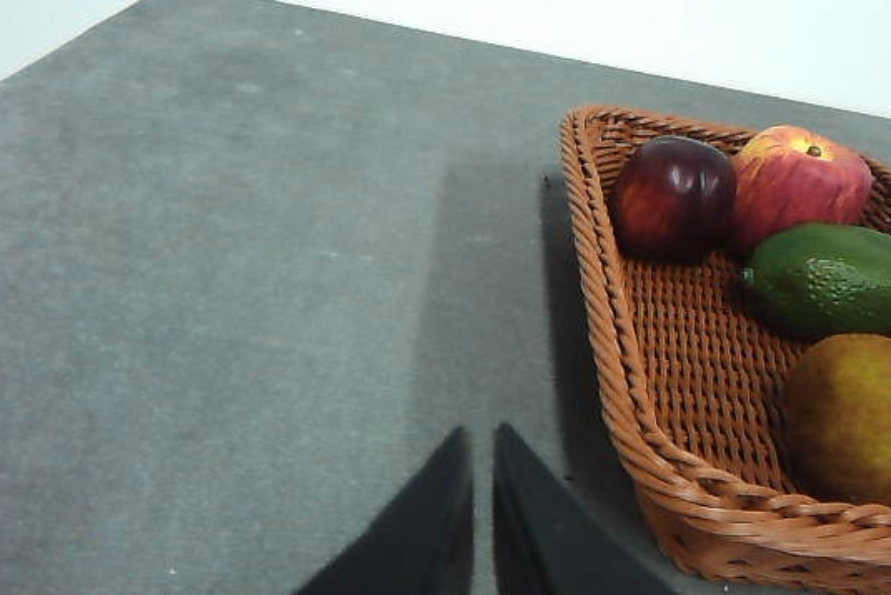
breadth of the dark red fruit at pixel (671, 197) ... 6.0 centimetres
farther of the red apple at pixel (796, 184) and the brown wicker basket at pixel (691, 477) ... the red apple
